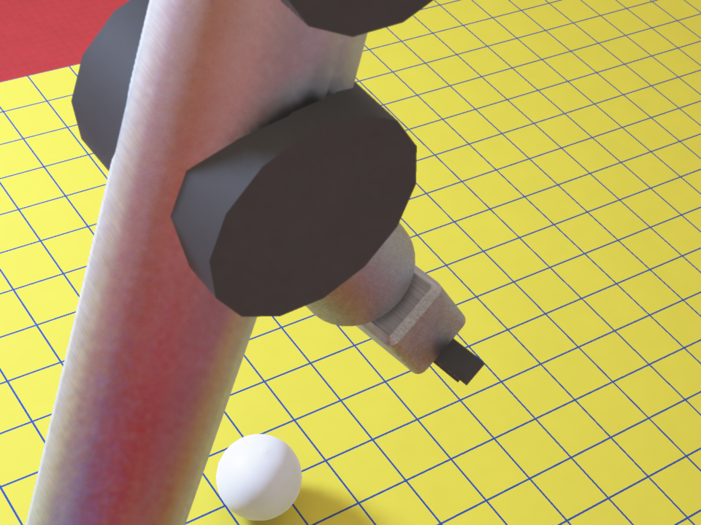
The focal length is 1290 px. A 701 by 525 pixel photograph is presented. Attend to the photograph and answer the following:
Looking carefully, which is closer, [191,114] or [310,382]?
[191,114]

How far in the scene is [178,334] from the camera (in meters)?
0.561

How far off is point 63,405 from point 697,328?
0.898m

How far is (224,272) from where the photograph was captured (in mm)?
521

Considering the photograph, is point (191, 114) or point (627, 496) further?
point (627, 496)

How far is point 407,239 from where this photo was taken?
2.199 ft

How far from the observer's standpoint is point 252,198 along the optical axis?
0.501 m

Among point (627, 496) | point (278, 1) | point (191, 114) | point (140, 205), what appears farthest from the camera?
point (627, 496)

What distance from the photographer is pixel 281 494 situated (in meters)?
1.053

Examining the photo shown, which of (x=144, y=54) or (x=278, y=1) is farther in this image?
(x=144, y=54)

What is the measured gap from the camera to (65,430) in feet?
2.031

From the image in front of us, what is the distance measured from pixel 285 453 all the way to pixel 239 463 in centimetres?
3.9

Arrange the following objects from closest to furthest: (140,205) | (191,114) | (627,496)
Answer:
(191,114) → (140,205) → (627,496)

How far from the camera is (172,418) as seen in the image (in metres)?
0.596

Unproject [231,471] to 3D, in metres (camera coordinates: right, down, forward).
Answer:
(-0.097, 0.171, 1.054)

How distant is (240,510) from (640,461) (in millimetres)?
395

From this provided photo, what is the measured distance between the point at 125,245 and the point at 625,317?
0.898m

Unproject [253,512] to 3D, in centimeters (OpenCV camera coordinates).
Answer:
(-8.0, 20.5, 105.6)

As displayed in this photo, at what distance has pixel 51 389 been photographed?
1.159m

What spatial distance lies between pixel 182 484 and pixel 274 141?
217mm

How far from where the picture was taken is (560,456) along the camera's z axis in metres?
1.200

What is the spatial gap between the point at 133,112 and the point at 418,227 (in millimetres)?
900

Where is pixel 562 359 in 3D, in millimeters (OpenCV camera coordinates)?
(213, 97, 1294)
